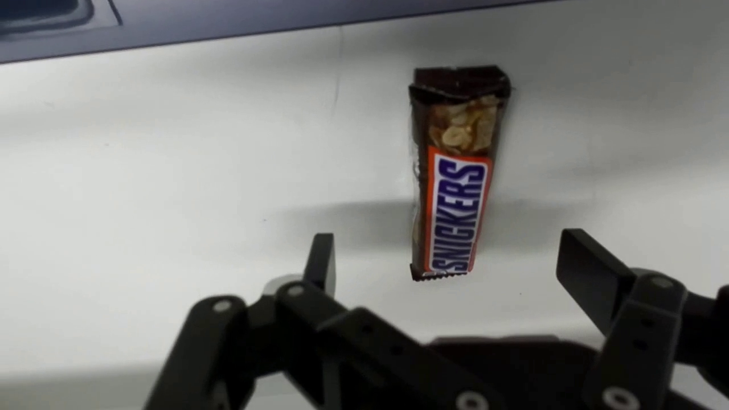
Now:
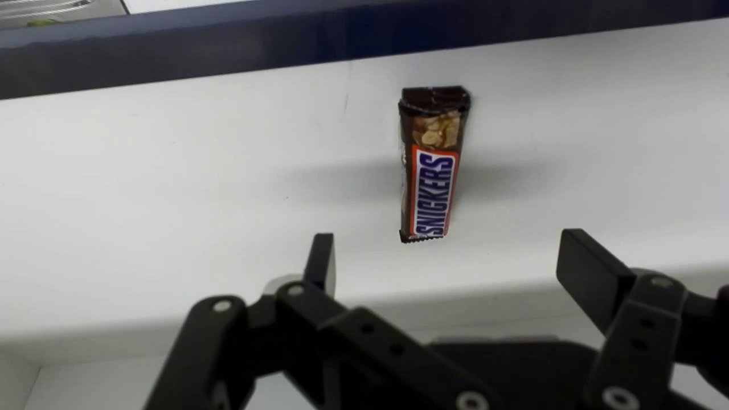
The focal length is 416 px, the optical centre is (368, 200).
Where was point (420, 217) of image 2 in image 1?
[438, 248]
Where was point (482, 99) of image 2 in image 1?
[524, 90]
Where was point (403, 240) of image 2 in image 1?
[415, 277]
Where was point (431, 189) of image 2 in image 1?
[454, 211]
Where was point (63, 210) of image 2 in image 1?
out of view
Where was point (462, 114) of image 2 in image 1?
[501, 101]
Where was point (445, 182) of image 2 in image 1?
[473, 200]
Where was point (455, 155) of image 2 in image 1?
[488, 163]
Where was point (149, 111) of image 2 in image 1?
[72, 102]
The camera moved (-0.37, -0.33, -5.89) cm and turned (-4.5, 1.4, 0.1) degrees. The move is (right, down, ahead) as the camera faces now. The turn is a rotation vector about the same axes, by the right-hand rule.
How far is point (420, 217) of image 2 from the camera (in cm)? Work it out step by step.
Same point in image 1: (438, 248)
Lens distortion: small
Corrected for the turn = (438, 248) rotated by (4.5, -1.4, -0.1) degrees = (427, 215)
Parallax in x = 427 − 420 = 7 px, too small to triangulate
Depth by eye ≈ 25.5 cm
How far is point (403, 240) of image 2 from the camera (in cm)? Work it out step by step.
Same point in image 1: (415, 277)
Lens distortion: small
Corrected for the turn = (415, 277) rotated by (4.5, -1.4, -0.1) degrees = (404, 243)
Parallax in y = 243 − 240 = 3 px, too small to triangulate
Depth by eye ≈ 27.8 cm
